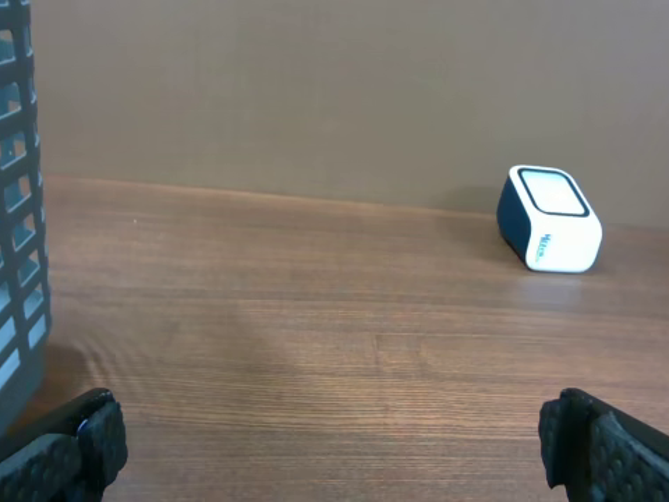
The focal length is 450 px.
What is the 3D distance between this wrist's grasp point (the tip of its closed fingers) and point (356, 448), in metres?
0.219

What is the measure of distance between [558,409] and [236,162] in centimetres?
56.2

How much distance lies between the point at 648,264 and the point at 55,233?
70.4 cm

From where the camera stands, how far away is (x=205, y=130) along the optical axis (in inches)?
22.92

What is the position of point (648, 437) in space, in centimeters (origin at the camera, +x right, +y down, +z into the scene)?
(4.9, 2.9, 7.0)

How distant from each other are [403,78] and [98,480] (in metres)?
0.552

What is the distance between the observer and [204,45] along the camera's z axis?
531 mm

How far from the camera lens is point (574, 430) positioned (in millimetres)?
87

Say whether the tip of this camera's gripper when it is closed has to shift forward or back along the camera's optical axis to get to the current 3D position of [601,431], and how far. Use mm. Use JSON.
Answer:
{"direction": "back", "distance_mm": 17}

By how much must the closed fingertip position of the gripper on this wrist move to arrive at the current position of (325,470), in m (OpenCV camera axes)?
(-0.006, 0.101, 0.181)

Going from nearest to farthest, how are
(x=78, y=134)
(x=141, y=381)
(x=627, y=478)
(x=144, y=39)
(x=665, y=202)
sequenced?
(x=627, y=478) < (x=141, y=381) < (x=144, y=39) < (x=78, y=134) < (x=665, y=202)

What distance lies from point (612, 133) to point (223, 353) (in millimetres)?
577

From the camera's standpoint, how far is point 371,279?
469 millimetres

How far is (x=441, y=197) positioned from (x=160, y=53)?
15.89 inches

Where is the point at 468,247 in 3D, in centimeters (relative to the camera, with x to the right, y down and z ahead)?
(16.5, -0.4, 55.2)

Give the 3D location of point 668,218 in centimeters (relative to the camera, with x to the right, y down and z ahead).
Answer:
(50.7, -5.0, 67.4)

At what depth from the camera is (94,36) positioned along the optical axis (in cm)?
52.2

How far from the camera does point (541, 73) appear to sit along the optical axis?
1.835 ft

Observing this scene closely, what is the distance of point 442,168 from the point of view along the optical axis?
0.619 m

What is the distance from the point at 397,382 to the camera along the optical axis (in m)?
0.347

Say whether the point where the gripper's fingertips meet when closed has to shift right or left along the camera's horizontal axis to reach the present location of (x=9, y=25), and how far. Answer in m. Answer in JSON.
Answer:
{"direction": "left", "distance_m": 0.148}

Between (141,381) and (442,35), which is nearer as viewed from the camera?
(141,381)

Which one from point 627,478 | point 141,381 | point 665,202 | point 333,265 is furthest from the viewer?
point 665,202

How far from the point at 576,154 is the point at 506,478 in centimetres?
48.8

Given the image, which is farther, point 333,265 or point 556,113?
point 556,113

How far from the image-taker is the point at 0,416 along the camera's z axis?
252mm

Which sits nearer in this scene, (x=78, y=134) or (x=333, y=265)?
(x=333, y=265)
